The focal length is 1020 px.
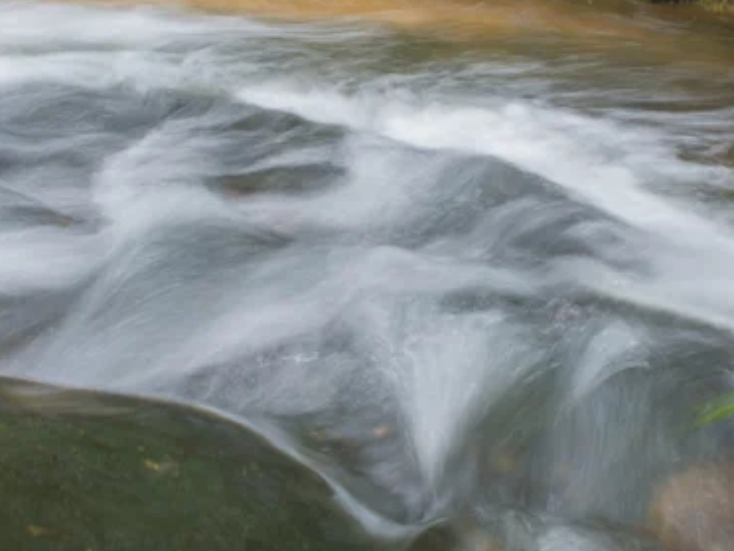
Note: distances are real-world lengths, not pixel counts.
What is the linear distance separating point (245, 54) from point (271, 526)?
3.73 meters

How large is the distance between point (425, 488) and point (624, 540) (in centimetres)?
47

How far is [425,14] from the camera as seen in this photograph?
6.48 metres

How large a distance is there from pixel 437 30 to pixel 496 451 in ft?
13.4

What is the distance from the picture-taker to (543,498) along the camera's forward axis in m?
2.41

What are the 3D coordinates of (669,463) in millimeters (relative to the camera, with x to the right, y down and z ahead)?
(730, 452, 2450)

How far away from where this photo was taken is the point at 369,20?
6.24 m

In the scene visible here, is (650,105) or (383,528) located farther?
(650,105)

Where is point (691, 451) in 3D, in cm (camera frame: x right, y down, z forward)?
(79, 43, 247)

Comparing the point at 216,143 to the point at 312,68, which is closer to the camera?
the point at 216,143

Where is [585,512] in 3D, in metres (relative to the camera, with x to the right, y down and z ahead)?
(0.51, 0.55, 2.37)

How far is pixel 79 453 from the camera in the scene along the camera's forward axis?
2.34m

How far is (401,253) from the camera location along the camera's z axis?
11.4 feet

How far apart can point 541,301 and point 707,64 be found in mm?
3154

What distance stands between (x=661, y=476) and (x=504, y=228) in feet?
4.72

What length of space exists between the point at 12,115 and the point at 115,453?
2755 millimetres

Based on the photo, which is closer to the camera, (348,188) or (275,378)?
(275,378)

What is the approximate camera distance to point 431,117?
15.5ft

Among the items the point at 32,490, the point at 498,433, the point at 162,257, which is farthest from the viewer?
the point at 162,257

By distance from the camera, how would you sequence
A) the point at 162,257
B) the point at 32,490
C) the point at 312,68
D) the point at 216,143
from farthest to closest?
1. the point at 312,68
2. the point at 216,143
3. the point at 162,257
4. the point at 32,490

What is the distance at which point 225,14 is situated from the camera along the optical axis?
6.20 metres

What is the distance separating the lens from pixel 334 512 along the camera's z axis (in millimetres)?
2281

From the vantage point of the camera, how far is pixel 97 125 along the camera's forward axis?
4610mm
